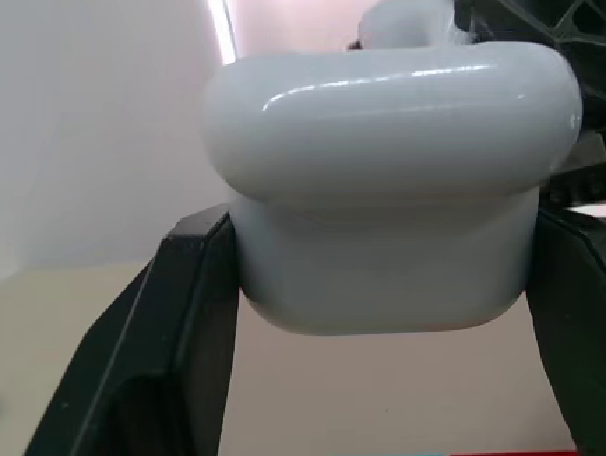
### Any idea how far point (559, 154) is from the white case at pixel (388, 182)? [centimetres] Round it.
2 centimetres.

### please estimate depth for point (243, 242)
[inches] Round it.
4 inches.

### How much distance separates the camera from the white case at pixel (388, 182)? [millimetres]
70 millimetres.

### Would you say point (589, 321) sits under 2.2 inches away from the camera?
No.

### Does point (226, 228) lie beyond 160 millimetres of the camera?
No.

